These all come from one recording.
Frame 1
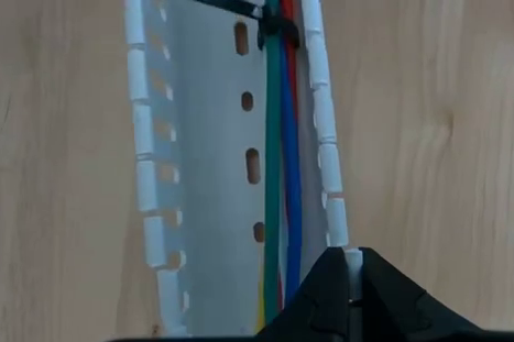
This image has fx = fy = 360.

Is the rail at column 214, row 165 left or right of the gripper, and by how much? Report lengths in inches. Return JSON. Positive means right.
{"right_in": -1.9}

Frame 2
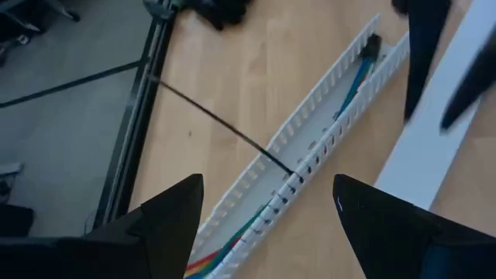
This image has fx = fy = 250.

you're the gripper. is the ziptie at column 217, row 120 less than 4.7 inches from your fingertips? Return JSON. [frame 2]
{"value": false}

